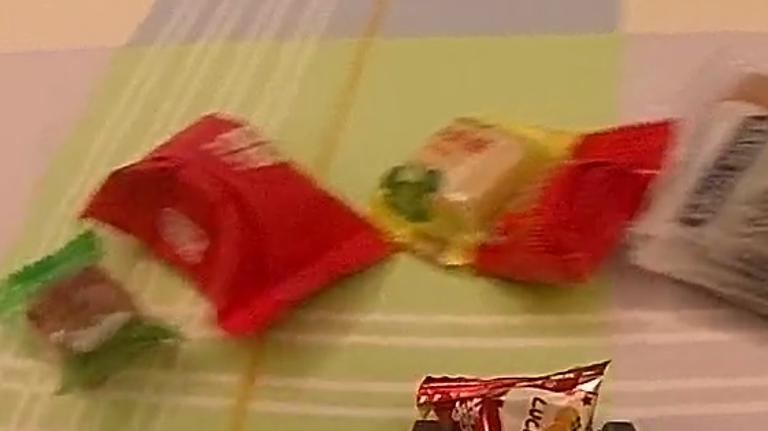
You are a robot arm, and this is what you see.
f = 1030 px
How wide does the hand have to open to take the small red wrapper at (216,203) in centimetres? Roughly is fine. Digits only. -> 3
So how far away from us is the small red wrapper at (216,203) in this picture in centimetres? Roughly is fine. Digits only. -> 21
